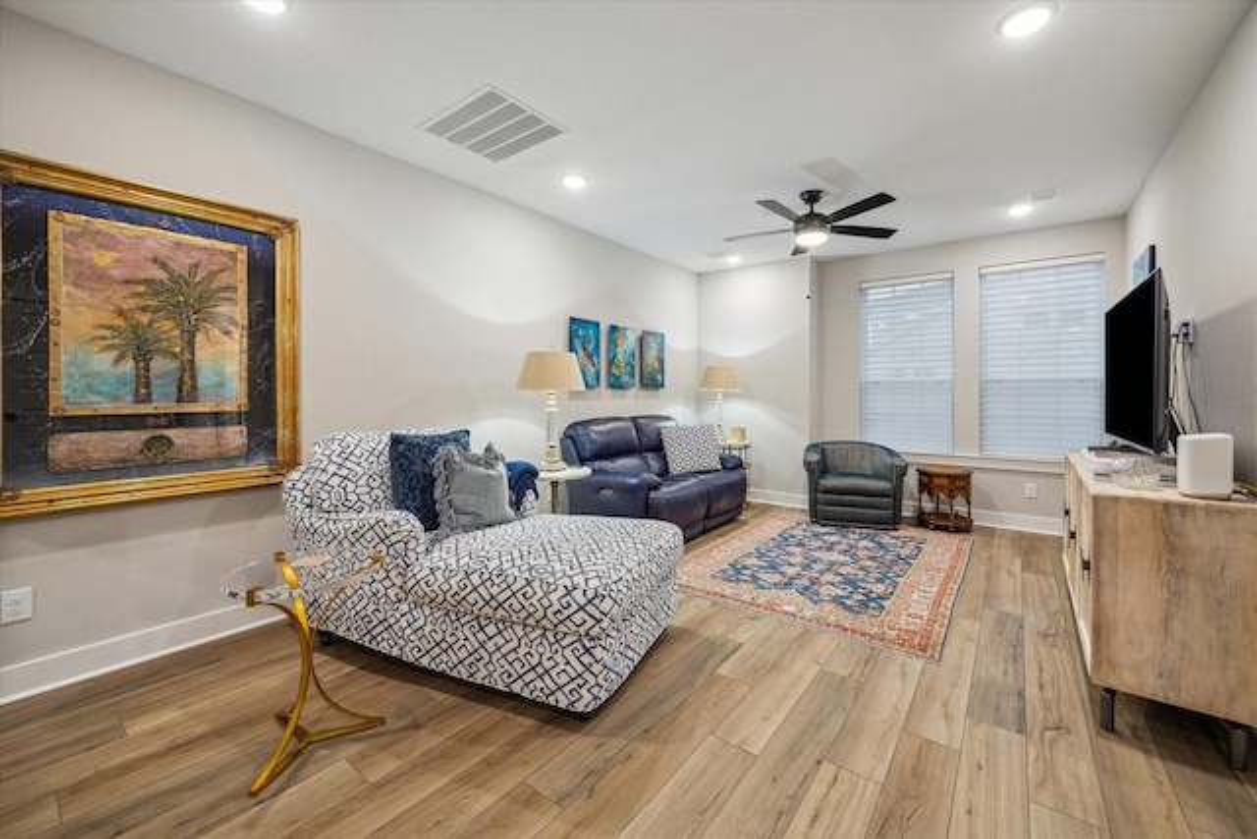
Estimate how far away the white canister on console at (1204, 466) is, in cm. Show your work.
Edges: (1206, 432), (1206, 499)
Real size ≈ 21.5 cm
Size in the image = 499 - 432 = 67 px
Focal length ≈ 520 px
Distance from the camera = focal length · real size / size in the image = 520 · 21.5 / 67 = 166.9 cm
